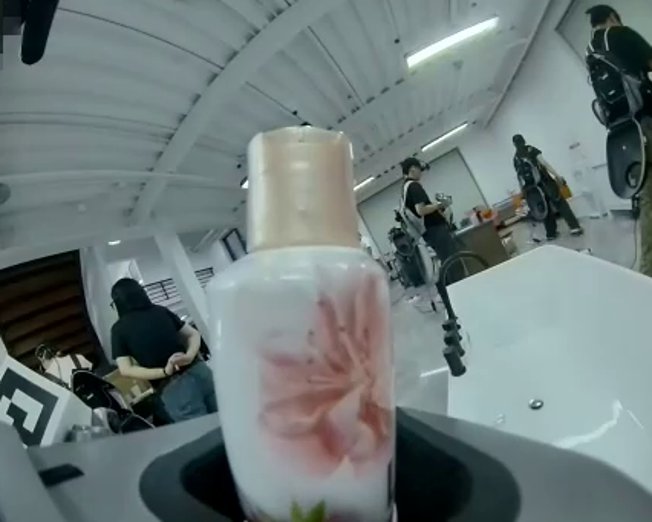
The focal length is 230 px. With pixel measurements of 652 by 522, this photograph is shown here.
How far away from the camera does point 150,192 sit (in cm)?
232.7

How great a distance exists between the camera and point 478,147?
459.8cm

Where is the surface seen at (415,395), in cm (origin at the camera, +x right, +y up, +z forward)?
(63.7, -93.3, 139.4)

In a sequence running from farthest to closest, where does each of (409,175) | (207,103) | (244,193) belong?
(244,193) → (409,175) → (207,103)

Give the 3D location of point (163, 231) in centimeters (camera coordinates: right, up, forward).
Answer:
(-228.0, 46.3, 288.9)

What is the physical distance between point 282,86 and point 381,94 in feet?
5.271

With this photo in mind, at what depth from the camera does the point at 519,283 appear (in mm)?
1180

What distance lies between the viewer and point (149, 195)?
234.9cm

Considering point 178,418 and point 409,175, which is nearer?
point 178,418

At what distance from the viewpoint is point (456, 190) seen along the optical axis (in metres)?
4.988

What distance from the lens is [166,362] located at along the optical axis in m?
1.067

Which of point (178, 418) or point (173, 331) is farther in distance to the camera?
point (173, 331)

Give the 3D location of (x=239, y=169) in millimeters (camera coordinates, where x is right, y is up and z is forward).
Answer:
(-1234, 1345, 3180)

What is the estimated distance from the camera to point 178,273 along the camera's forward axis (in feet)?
9.392

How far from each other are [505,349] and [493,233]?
148.7cm

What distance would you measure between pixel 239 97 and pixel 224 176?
50.79 inches

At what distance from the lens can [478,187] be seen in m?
4.827

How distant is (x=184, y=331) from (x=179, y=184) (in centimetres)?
234.5

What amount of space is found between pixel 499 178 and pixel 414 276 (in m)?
3.192

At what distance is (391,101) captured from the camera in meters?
3.064

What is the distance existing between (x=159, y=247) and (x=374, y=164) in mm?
4514

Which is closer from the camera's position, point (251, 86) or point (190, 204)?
point (251, 86)

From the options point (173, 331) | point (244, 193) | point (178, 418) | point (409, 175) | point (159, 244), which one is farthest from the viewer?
point (244, 193)
